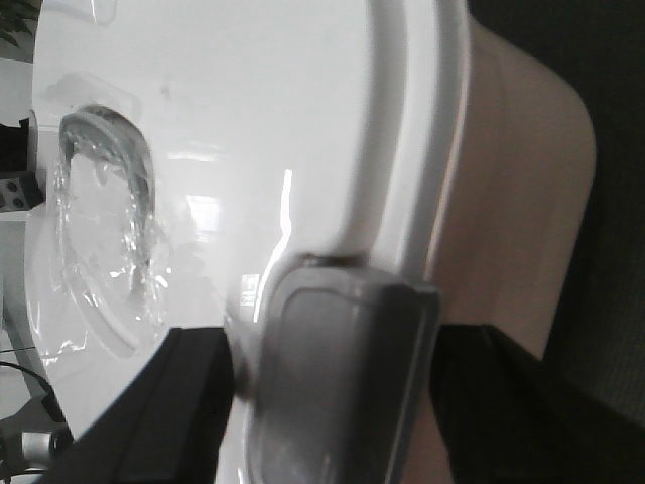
1. How far is pixel <294, 335> located from pixel <278, 65>, in millimetres? Tell me briefly.
About 58 millimeters, straight-line.
2. How much distance separates the camera from pixel <491, 235>, in millimetres? Tell me briefly.
Approximately 132 millimeters.
3. Report the depth value at pixel <247, 413>. (Unit: millimetres) Tell me briefly.
The camera is 118 millimeters from pixel <247, 413>.
4. Which is farther from the spot the photo was taken from, pixel <278, 65> or pixel <198, 210>? Tell me briefly.
It would be pixel <198, 210>.
5. Estimate the distance between the camera and pixel <605, 419>. (Unit: millimetres) Tell me briefly.
It's about 76 millimeters away.
6. between pixel <294, 335> and pixel <523, 238> which is further from camera
Tell me briefly.
Pixel <523, 238> is deeper.
7. distance from pixel <198, 210> to pixel <247, 413>, in millimetres? Tell me briefly.
Estimated: 57 millimeters.
8. I want to know how far pixel <523, 238> is from pixel <491, 235>. (Unit: millimetres) Tell me briefly.
It's about 20 millimeters.
